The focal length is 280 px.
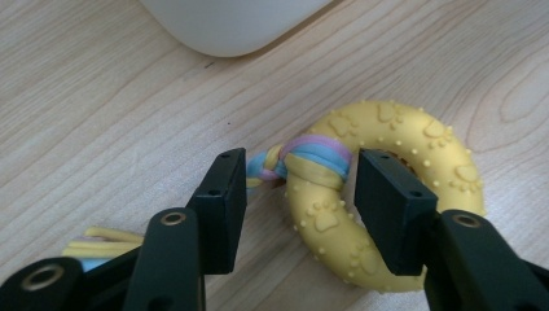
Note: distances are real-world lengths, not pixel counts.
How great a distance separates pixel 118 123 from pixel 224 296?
9.0cm

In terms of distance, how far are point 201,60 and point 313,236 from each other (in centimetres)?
10.3

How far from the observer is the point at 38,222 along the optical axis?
11.9 centimetres

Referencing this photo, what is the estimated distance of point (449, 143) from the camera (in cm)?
8.7

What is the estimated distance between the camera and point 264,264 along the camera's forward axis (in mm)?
112

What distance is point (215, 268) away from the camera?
75mm

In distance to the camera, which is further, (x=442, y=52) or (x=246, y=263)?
(x=442, y=52)

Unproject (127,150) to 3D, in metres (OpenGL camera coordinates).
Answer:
(-0.067, 0.002, -0.127)

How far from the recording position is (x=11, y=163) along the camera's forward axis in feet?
0.41

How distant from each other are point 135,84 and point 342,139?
105mm

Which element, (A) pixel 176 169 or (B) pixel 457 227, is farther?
(A) pixel 176 169

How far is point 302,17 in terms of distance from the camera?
132 mm

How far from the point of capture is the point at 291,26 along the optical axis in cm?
12.9

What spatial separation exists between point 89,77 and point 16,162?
0.05m

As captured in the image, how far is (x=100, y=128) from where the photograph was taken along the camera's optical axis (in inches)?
5.13

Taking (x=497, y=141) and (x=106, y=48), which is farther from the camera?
(x=106, y=48)

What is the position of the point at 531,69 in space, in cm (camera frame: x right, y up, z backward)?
(12.2, 4.1, -13.3)

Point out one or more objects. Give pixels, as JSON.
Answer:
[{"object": "ring", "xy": [395, 130]}]
